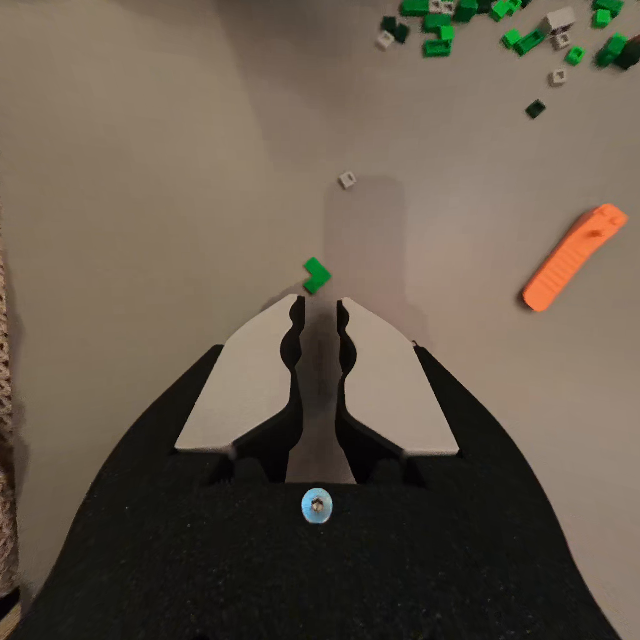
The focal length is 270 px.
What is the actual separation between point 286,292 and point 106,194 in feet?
0.40

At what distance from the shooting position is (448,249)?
0.532 ft

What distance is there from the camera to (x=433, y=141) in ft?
0.54

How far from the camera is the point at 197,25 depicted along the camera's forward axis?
0.17m

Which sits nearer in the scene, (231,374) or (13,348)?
(231,374)

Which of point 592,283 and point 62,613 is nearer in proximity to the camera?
point 62,613

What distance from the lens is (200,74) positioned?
164 millimetres

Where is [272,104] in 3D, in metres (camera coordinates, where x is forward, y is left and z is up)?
(0.164, 0.029, 0.131)

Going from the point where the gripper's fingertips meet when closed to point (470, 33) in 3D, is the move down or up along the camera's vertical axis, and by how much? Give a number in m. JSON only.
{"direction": "up", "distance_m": 0.169}

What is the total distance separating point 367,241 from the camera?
162 mm

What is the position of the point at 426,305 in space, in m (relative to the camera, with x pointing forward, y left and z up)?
(0.161, -0.064, 0.009)

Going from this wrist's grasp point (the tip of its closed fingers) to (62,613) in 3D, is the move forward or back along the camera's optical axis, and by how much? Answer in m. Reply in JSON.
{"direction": "back", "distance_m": 0.103}

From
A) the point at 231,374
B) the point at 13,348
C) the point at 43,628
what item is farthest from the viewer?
the point at 13,348

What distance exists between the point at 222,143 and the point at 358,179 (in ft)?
0.28

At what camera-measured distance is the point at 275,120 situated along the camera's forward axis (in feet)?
0.54

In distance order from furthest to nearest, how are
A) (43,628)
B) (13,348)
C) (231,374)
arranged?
(13,348) > (231,374) > (43,628)

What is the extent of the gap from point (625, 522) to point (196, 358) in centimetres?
26.5

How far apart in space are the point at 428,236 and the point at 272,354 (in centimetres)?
12.6

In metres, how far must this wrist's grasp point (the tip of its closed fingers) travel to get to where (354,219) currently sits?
0.06

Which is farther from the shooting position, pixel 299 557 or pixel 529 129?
pixel 529 129

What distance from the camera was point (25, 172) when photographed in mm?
159

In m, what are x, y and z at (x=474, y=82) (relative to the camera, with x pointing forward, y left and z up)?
(0.167, -0.096, 0.147)

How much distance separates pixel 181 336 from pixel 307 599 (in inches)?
5.71

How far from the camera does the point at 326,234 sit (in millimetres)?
161

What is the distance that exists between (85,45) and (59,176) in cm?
8.3

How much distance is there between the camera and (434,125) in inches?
6.51

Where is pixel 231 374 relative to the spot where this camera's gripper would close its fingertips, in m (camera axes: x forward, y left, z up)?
(-0.061, 0.027, -0.026)
